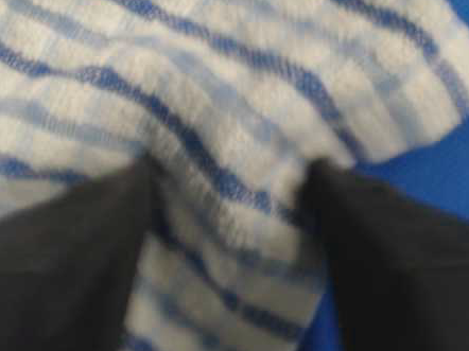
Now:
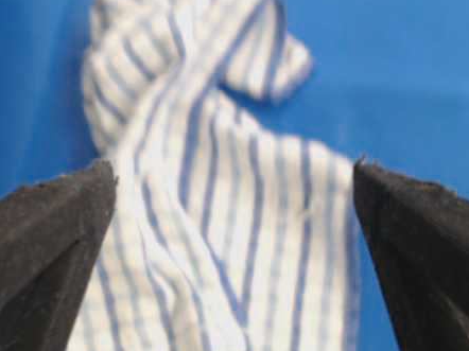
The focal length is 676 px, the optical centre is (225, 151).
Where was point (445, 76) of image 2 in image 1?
out of view
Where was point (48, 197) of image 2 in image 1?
on the gripper
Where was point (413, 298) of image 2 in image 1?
on the gripper
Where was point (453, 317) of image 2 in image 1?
on the gripper
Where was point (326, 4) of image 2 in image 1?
out of view
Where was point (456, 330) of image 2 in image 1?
on the gripper
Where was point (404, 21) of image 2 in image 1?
out of view
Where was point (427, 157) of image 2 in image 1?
out of view
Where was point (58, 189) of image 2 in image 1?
on the gripper
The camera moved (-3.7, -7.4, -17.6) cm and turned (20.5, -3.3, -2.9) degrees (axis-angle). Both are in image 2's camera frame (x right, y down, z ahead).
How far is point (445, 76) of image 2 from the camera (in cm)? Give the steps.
In image 1: out of view, so can't triangulate
Depth by eye ~ 40.6 cm
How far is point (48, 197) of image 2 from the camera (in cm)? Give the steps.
In image 1: it moves with the camera, so can't triangulate
Depth by eye ~ 13.2 cm
